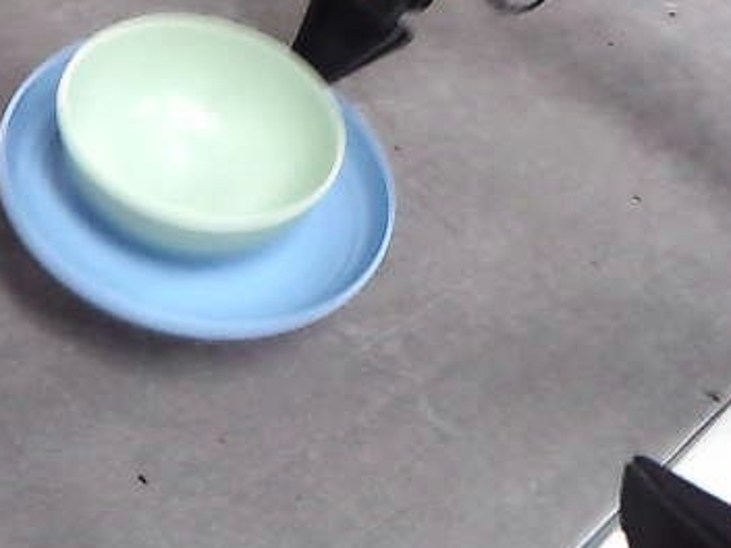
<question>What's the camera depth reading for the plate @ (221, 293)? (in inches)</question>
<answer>Its depth is about 19.1 inches.</answer>
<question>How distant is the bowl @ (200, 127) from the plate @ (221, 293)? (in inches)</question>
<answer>They're about 4.1 inches apart.</answer>
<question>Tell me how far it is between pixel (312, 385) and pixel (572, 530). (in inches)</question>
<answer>Just about 5.7 inches.</answer>
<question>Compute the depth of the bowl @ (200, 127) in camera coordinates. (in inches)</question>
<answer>Around 20.8 inches.</answer>
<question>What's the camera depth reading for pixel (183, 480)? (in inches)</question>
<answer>Approximately 17.3 inches.</answer>
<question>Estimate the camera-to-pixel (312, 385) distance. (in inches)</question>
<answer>The depth is 19.3 inches.</answer>
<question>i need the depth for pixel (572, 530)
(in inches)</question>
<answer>I'd say 18.5 inches.</answer>
